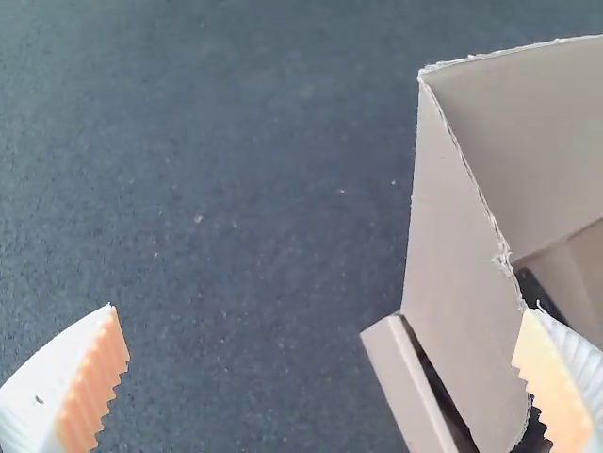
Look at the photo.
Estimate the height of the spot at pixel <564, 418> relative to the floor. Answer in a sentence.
The spot at pixel <564, 418> is 22.2 cm above the floor.
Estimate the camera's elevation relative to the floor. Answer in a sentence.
The lens's height over the floor is 31.7 cm.
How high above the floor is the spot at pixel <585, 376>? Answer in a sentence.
Relative to the floor, the height of the spot at pixel <585, 376> is 22.3 cm.
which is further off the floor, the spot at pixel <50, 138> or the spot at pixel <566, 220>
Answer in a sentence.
The one that's higher is the spot at pixel <566, 220>.
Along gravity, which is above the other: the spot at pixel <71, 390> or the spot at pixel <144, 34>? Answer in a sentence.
Of the spot at pixel <71, 390> and the spot at pixel <144, 34>, the spot at pixel <71, 390> is higher.
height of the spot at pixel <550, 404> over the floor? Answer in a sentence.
Measured up from the floor, the spot at pixel <550, 404> is at 21.3 cm.
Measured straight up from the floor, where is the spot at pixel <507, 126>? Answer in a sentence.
The spot at pixel <507, 126> is 16.3 cm above the floor.
